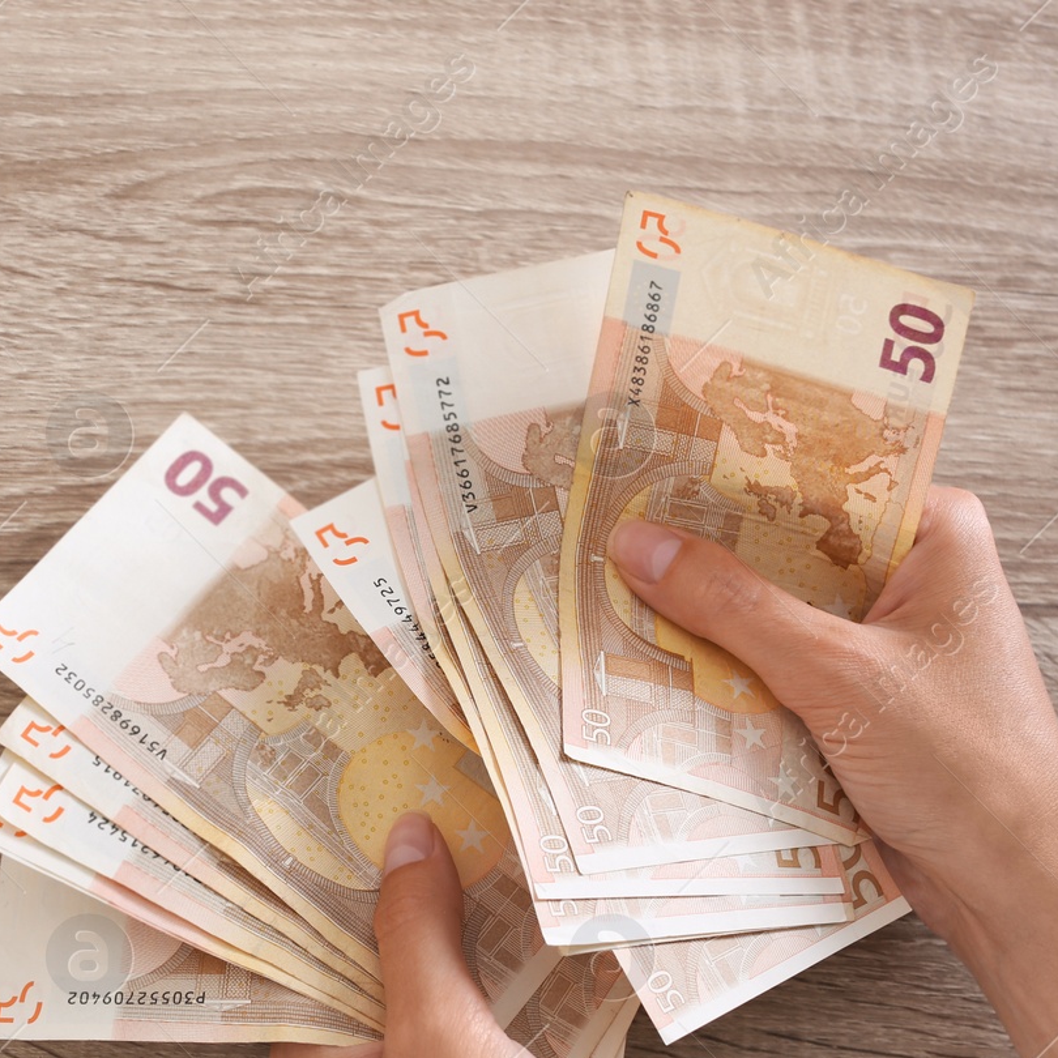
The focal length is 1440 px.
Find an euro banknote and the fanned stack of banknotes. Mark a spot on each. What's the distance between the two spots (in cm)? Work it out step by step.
Euro banknote: at (747, 469), depth ~ 33.3 cm
Fanned stack of banknotes: at (469, 662), depth ~ 32.7 cm
Difference in the image plane ~ 7.9 cm
Depth difference = 33.3 - 32.7 = 0.6 cm
Distance = sqrt(difference in the image plane**2 + depth difference**2) = sqrt(7.9**2 + 0.6**2) = 7.9 cm
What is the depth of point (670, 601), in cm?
33.2
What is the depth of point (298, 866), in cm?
34.2
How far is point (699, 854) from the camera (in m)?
0.33
